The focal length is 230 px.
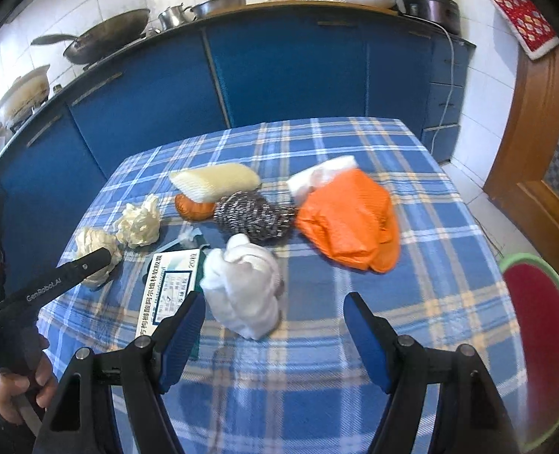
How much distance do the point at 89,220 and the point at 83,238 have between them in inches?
6.45

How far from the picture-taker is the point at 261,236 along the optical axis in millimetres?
188

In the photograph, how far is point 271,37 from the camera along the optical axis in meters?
0.429

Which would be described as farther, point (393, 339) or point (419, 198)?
point (419, 198)

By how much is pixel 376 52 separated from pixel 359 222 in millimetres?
718

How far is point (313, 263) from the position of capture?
180mm

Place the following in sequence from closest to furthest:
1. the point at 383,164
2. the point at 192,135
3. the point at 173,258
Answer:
the point at 173,258
the point at 383,164
the point at 192,135

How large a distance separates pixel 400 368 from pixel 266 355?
99 millimetres

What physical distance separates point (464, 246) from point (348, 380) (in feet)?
0.517

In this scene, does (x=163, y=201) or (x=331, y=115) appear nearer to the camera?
(x=163, y=201)

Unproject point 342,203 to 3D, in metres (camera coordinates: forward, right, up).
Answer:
(0.181, 0.051, 0.020)

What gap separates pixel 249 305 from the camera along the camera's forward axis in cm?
11.9

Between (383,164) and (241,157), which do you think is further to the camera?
(241,157)

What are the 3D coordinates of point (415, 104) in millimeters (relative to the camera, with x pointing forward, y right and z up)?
(734, 567, 514)

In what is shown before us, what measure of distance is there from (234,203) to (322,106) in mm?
586

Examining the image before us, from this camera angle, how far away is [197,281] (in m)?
0.166

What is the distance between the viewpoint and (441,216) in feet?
0.619

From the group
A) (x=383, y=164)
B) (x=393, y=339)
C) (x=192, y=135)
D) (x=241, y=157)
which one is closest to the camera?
(x=393, y=339)

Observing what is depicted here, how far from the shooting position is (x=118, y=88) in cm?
36.8

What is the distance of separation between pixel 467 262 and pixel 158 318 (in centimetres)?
26.0

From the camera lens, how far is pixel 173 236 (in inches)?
8.87

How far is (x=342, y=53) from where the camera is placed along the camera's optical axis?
0.513 metres

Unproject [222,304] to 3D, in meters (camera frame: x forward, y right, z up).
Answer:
(0.116, -0.031, -0.042)
